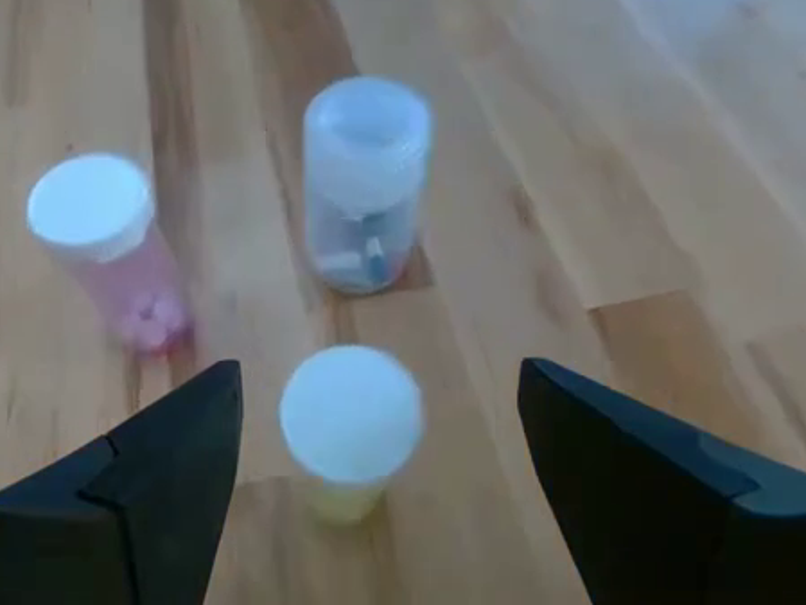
Where's the pink bottle located at (106,245) relative to the claw, left or right? Reply in plain English. -> Hmm, left.
To center the pale yellow-green white-capped bottle located at (349,429) on the gripper's axis, what sideways and vertical motion is required? Reply in plain English. -> It needs 0.7 centimetres left and 2.2 centimetres down.
How far past the fingertips, in the pointing direction, is the pale yellow-green white-capped bottle located at (349,429)? Reply in plain English. -> I'd say 1.7 centimetres.
4 centimetres forward along the gripper axis — would that still leave it short of the pink bottle located at (106,245)? -> No
